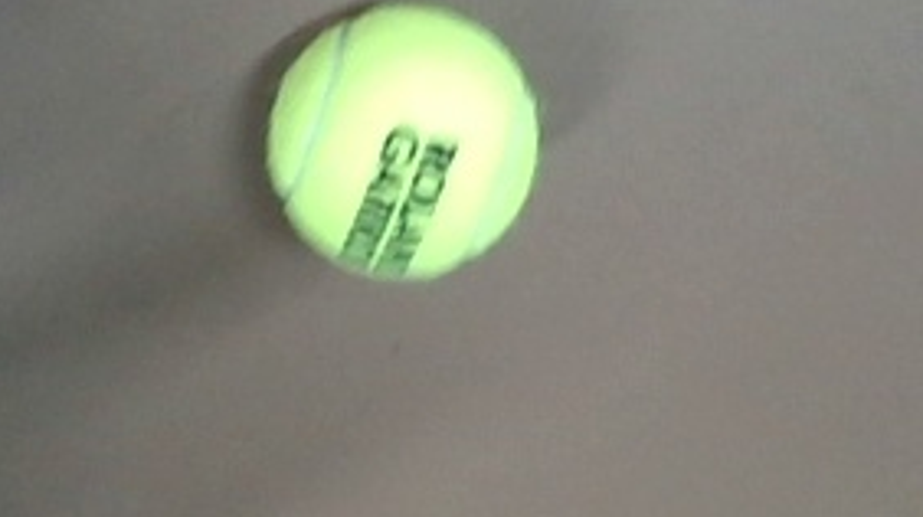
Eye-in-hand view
- Would you mind estimating how wide the tennis ball is?
A: 1.2 inches B: 2.6 inches C: 0.6 inches
- B
- What's the depth of the tennis ball in this frame?
A: 11.7 inches B: 5.9 inches C: 23.3 inches D: 3.0 inches
- A
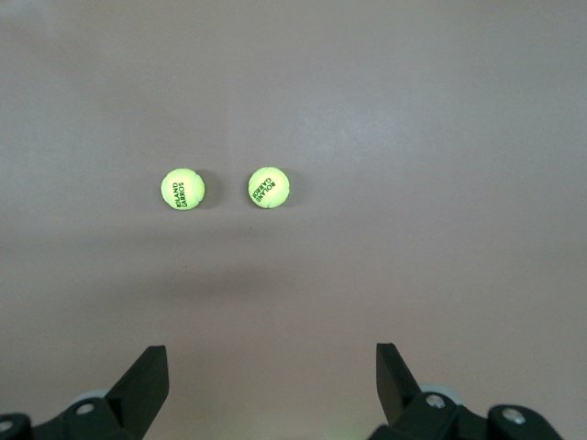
- What's the depth of the tennis ball seen at (268, 182) in this frame?
A: 22.2 inches B: 47.2 inches
- A
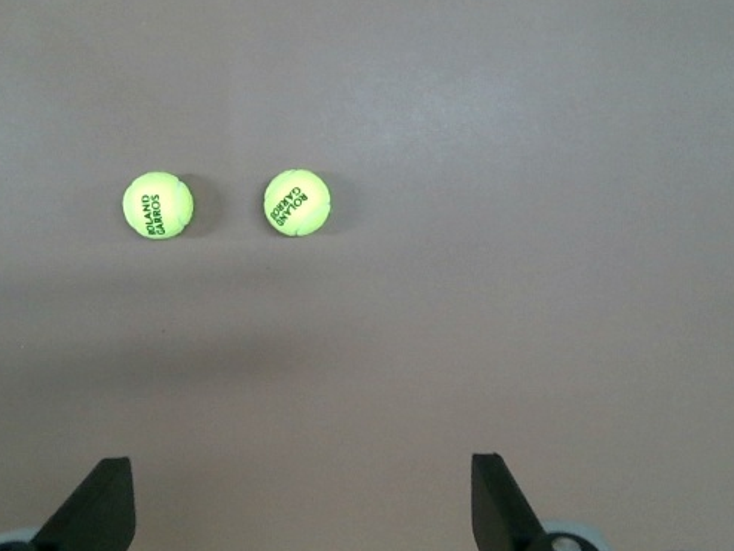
- What's the depth of the tennis ball seen at (296, 195) in this frame?
A: 22.3 inches B: 13.5 inches
- A
